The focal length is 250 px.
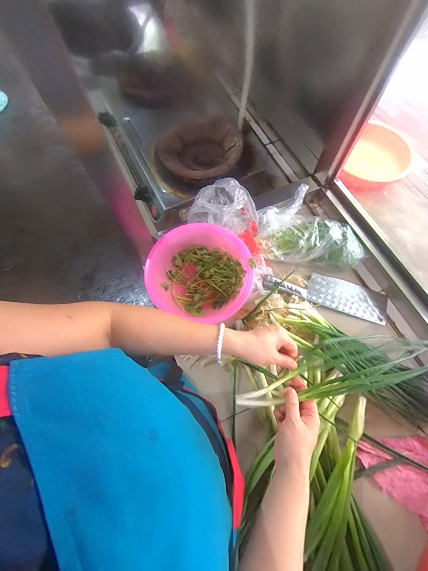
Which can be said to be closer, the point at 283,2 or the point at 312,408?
the point at 312,408

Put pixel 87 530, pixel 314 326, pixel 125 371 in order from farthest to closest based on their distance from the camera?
pixel 314 326, pixel 125 371, pixel 87 530

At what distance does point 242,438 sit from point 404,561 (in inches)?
12.80

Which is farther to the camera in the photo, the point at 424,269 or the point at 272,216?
the point at 424,269

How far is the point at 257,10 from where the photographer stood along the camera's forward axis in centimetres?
64.6

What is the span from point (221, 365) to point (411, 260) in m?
1.847

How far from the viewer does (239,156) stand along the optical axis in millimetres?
699

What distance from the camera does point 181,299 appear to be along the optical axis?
24.08 inches

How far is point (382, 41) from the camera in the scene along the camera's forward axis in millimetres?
416

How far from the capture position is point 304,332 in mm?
596

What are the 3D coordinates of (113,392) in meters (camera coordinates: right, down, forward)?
(-0.092, 0.097, 0.228)

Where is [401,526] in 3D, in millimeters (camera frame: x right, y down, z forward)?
(339, 437, 454)

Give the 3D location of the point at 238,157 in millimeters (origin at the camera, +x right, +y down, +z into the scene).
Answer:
(67, -358, 703)

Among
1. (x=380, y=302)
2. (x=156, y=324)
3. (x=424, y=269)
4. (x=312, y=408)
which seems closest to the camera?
(x=156, y=324)

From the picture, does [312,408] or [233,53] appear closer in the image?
[312,408]

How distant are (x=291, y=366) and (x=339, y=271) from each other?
14.61 inches

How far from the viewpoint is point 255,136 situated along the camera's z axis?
0.839 m

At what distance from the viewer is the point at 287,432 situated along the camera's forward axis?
35.9cm

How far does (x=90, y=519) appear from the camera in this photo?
15.4 centimetres

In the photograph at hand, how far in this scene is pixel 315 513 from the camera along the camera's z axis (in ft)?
1.383

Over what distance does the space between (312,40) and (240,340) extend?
0.889 m

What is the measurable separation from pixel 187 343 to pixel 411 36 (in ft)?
1.966

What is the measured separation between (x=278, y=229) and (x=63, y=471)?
2.024ft
